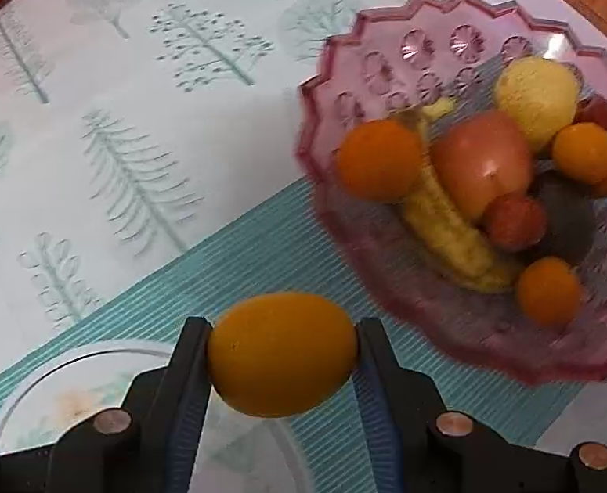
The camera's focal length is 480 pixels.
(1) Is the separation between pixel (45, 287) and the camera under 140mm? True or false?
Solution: False
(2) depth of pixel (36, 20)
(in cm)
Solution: 37.9cm
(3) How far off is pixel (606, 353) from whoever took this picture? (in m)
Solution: 0.210m
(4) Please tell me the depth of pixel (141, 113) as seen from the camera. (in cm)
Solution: 33.7cm
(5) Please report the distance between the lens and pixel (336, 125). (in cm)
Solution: 27.2cm
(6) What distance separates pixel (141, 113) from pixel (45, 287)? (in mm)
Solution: 148mm
